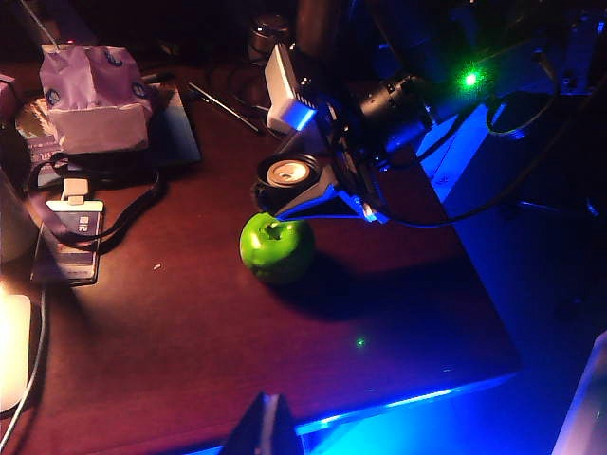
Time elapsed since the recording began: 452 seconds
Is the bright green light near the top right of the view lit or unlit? The green light is lit.
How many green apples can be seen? One
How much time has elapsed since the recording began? 452 seconds have elapsed since the recording began.
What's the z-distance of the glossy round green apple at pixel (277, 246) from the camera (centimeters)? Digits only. 44.0
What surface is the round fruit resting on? A dark reddish-brown wooden tabletop
